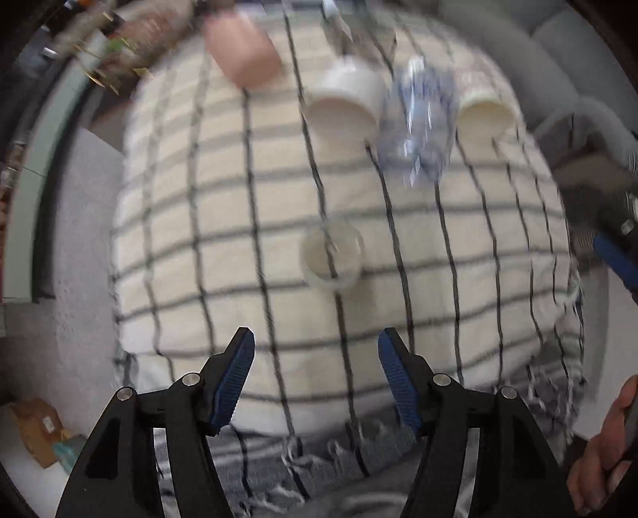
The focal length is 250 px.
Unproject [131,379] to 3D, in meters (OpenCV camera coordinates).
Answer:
(-0.216, 0.127, 0.205)

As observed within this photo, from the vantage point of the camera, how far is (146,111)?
8.94 inches

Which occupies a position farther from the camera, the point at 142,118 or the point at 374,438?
the point at 142,118

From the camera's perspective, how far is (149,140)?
0.224 metres

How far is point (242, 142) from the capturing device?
22.1 cm

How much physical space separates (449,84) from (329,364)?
0.962ft

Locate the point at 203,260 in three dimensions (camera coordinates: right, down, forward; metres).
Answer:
(-0.108, -0.010, 0.215)

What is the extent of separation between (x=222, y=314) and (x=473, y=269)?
248mm

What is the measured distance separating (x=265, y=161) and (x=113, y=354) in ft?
0.947

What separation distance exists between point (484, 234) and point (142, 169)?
0.398 meters

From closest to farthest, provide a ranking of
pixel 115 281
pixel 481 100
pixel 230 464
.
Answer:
pixel 481 100 → pixel 230 464 → pixel 115 281

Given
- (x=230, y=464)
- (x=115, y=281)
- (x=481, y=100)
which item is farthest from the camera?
(x=115, y=281)

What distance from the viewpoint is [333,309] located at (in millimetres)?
210

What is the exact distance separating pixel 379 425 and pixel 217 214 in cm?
26.1

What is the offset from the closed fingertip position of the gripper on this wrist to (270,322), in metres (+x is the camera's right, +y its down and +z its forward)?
(-0.040, 0.011, 0.080)

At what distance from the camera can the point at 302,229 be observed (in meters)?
0.215

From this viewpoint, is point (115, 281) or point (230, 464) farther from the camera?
point (115, 281)

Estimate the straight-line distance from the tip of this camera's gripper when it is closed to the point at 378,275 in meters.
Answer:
0.103

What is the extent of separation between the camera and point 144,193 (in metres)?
0.220

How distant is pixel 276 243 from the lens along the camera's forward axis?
21.5 centimetres

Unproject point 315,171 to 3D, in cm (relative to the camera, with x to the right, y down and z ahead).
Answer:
(-0.1, -9.5, 21.9)

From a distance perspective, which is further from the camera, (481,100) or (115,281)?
(115,281)

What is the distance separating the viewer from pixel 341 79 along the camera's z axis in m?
0.159

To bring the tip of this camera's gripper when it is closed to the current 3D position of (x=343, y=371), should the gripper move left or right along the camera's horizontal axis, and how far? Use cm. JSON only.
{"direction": "right", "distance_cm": 2.5}

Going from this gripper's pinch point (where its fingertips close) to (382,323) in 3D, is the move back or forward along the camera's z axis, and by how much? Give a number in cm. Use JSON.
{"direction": "forward", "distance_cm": 7.8}

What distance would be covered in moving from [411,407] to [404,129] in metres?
0.185

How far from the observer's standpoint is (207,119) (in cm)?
22.3
